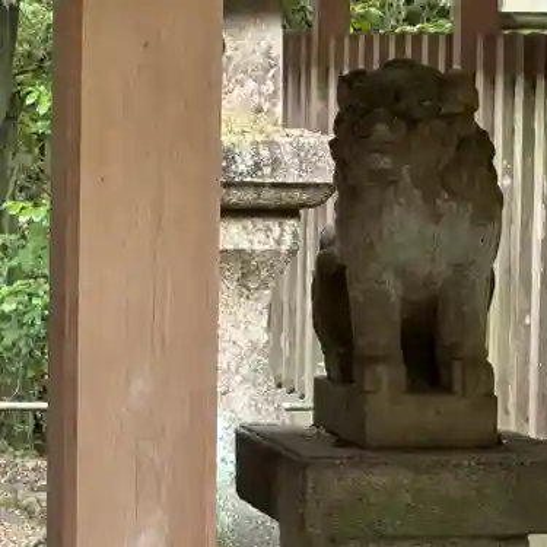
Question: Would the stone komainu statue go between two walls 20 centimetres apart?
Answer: no

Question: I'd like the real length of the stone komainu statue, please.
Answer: 63 centimetres

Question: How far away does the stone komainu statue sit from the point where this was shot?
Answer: 412 centimetres

